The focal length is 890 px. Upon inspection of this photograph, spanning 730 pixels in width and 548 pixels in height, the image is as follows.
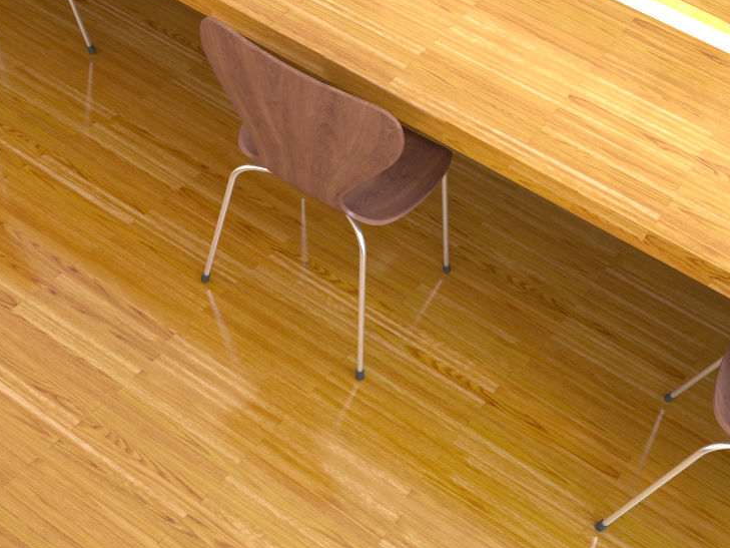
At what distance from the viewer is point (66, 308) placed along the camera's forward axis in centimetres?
188

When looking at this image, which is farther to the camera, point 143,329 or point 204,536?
point 143,329

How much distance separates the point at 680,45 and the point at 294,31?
2.35 ft

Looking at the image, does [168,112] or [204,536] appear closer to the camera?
[204,536]

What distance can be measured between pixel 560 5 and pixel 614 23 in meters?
0.11

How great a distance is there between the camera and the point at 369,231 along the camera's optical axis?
6.88ft

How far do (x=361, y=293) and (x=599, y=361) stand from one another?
0.60 meters

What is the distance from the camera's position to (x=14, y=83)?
228 cm

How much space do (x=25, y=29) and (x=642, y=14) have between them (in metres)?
1.60

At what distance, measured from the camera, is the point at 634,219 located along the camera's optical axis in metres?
1.36

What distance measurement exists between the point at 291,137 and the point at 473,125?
0.30 meters

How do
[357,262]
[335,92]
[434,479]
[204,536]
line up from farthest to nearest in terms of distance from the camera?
1. [357,262]
2. [434,479]
3. [204,536]
4. [335,92]

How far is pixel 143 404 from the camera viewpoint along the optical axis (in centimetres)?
175

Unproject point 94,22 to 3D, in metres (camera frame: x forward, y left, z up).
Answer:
(2.46, 0.73, 0.68)

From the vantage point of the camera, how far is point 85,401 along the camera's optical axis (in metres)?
1.75

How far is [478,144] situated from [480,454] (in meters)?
0.65

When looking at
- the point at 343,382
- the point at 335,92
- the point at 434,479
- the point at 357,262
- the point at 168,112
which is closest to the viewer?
the point at 335,92

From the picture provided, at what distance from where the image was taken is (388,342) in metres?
1.91

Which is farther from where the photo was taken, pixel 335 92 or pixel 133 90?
pixel 133 90

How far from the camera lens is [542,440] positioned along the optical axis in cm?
180

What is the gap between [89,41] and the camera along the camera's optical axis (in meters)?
2.35

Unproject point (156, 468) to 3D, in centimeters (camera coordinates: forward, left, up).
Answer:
(167, 39, -37)

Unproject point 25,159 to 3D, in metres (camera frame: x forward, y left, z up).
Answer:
(2.12, 0.79, 0.27)
